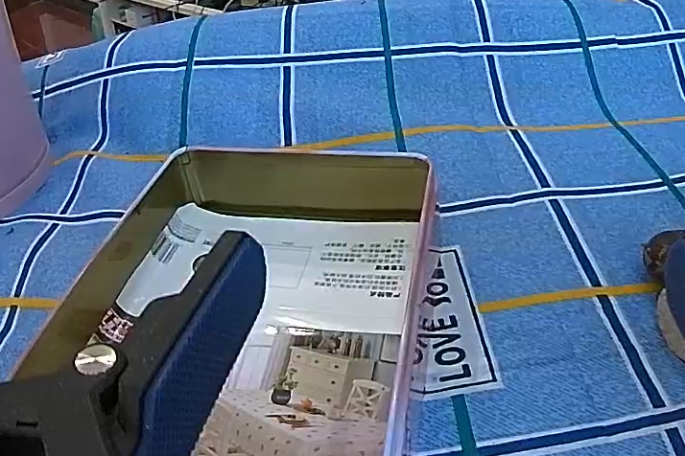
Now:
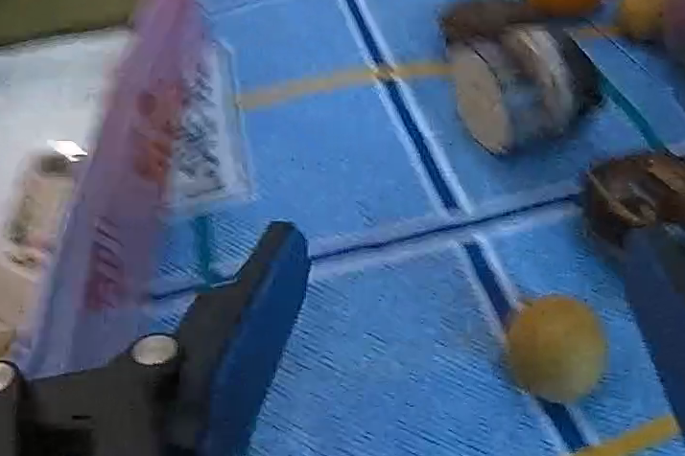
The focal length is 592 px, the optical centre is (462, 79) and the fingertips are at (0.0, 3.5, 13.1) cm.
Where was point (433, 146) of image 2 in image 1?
[640, 352]
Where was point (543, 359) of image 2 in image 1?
out of view
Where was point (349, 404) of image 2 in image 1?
out of view
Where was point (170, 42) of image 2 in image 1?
[423, 247]
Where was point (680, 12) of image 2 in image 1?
out of view
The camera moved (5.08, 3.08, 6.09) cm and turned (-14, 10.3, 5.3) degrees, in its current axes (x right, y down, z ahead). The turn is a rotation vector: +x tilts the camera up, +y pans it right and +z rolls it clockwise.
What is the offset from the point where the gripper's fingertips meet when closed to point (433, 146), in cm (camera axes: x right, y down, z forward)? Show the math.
In image 1: (640, 352)
Lens distortion: too large to triangulate
Depth by eye ≈ 20.0 cm
Right of the camera = (x - centre x) × depth / focal length = (433 - 462) × 20.0 / 592 = -1.0 cm
Down from the camera = (y - centre y) × depth / focal length = (146 - 79) × 20.0 / 592 = 2.3 cm
From the fingertips = (right, down, depth) - fingertips = (-1.0, 2.3, 20.0) - (0.0, 3.5, 13.1) = (-1.0, -1.2, 6.9) cm
Is that point where the fingertips would close? no
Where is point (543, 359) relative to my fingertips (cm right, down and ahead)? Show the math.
In image 1: out of view, so can't triangulate
Depth by eye ≈ 12.5 cm
Right of the camera ≈ 1.9 cm
Down from the camera ≈ 6.5 cm
From the fingertips = (right, down, depth) - fingertips = (1.9, 6.5, 12.5) - (0.0, 3.5, 13.1) = (1.9, 3.0, -0.6) cm
Is that point where the fingertips would close? no
